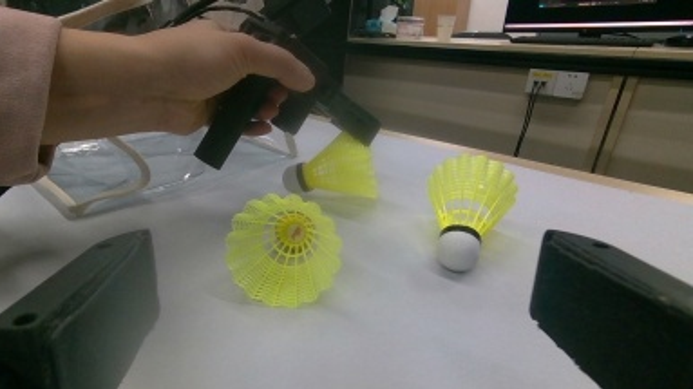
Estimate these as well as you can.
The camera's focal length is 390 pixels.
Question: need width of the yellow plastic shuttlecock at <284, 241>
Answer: 64 millimeters

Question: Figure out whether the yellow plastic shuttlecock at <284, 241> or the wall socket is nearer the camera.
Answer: the yellow plastic shuttlecock

